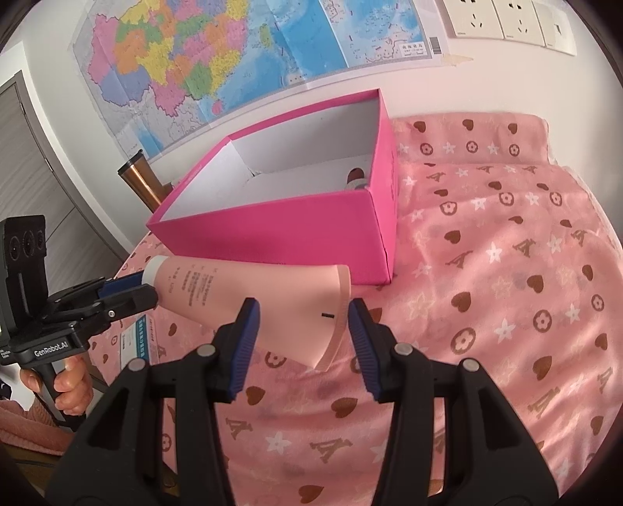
(1) How far do you reckon point [110, 216] is from the copper-coloured flask at [144, 183], in m? Answer in a sentence.
Solution: That's roughly 1.00 m.
(2) I need to know which of the blue printed card at [136, 343] and the copper-coloured flask at [144, 183] is farther from the camera. Answer in a sentence.
Solution: It's the copper-coloured flask.
(3) how much deeper in the frame is point [416, 133] than the tube at [296, 296]
(Unit: m) Tell me briefly.
Solution: 0.17 m, approximately.
(4) Determine the additional camera distance of point [110, 216] over point [127, 348]. (Unit: m) Answer in a sentence.
Solution: That's about 0.87 m.
